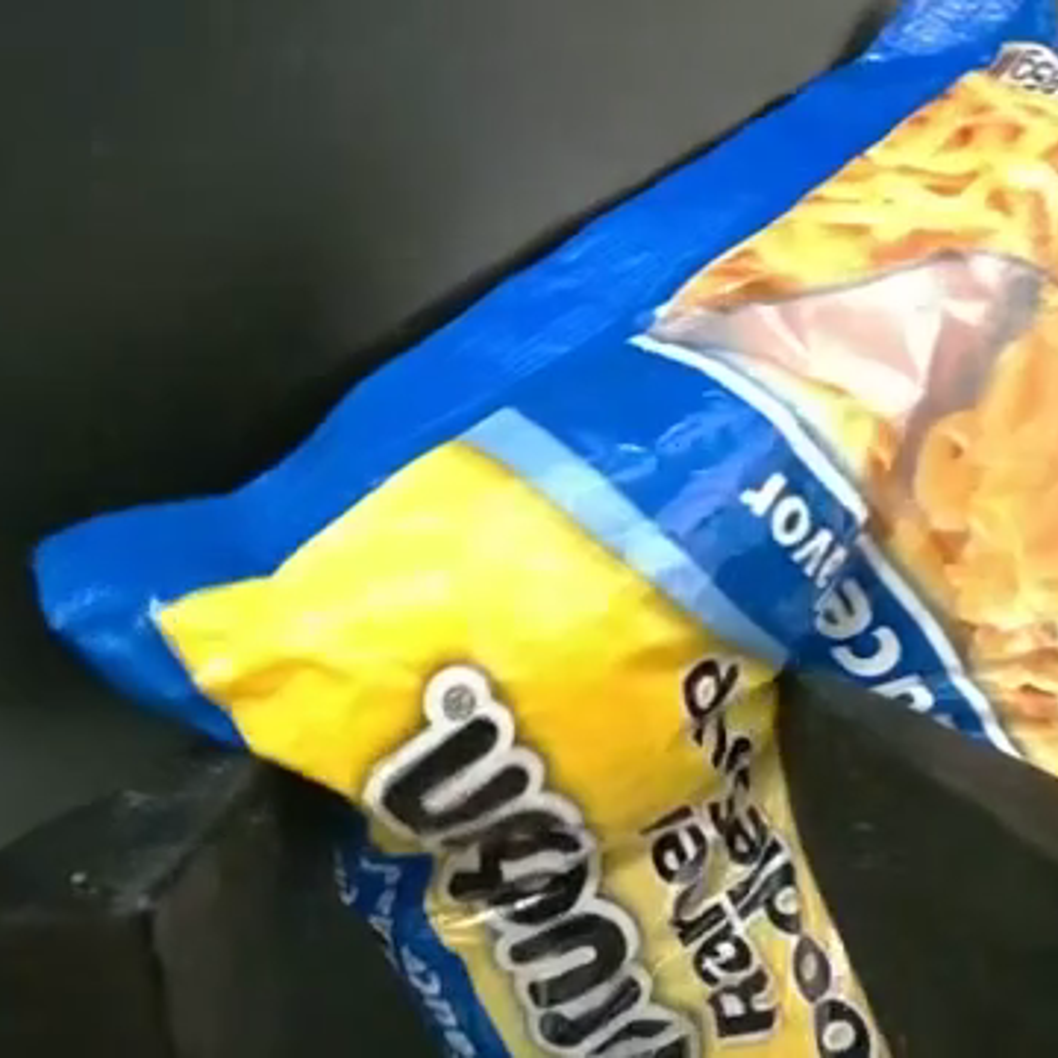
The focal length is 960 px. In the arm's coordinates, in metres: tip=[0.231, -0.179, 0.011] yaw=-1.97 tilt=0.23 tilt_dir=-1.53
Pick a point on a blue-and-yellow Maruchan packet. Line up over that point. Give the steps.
Blue-and-yellow Maruchan packet: at (700, 559)
Going straight down, the gripper lands at: (563, 704)
Gap right in the picture ≈ 0.003 m
Gap up in the picture ≈ 0.024 m
Picture right, in the arm's axes = (cos(yaw), sin(yaw)) = (cos(-1.97), sin(-1.97)) = (-0.389, -0.921)
Picture up, in the arm's axes = (-sin(yaw), cos(yaw)) = (0.921, -0.389)
Move = gap right * picture right + gap up * picture up = 0.003 * (-0.389, -0.921) + 0.024 * (0.921, -0.389) = (0.021, -0.012) m
Goal = tip + move = (0.231, -0.179) + (0.021, -0.012) = (0.252, -0.191) m
Distance to move = sqrt(0.021^2 + (-0.012)^2) = 0.024 m
Lined up to begin with (within 0.02 m)? 0.024 >= 0.02, so no
